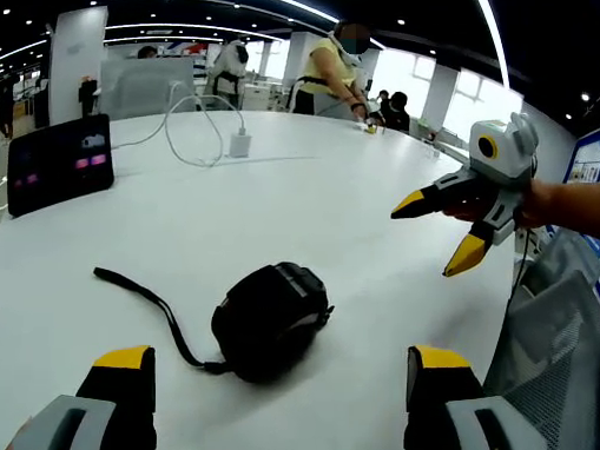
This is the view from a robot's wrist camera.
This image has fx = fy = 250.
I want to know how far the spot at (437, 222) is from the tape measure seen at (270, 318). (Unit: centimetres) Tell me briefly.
Straight line: 51.5 cm.
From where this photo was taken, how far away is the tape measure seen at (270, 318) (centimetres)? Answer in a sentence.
It's roughly 14.2 cm from the lens.
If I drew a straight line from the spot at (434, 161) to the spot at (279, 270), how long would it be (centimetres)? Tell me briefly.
About 134.9 cm apart.
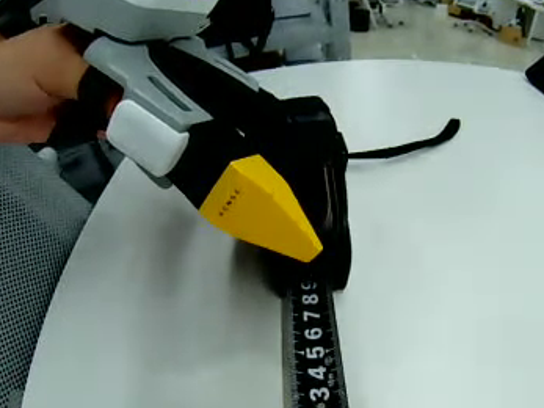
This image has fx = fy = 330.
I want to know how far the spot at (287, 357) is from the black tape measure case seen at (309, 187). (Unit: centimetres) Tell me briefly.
Straight line: 8.3 cm.
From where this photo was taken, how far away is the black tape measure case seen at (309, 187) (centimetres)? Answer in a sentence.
It's roughly 15.6 cm from the lens.
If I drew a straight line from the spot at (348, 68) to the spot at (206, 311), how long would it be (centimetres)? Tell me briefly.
About 38.2 cm apart.
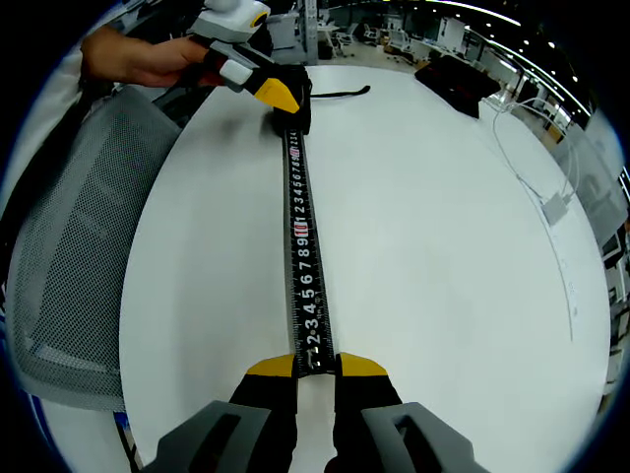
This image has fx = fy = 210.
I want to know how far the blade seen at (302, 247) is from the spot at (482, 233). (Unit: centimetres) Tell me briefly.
Straight line: 19.0 cm.
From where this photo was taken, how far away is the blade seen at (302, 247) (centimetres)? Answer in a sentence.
It's roughly 14.5 cm from the lens.
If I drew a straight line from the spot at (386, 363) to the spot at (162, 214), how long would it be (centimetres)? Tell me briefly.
About 26.1 cm apart.
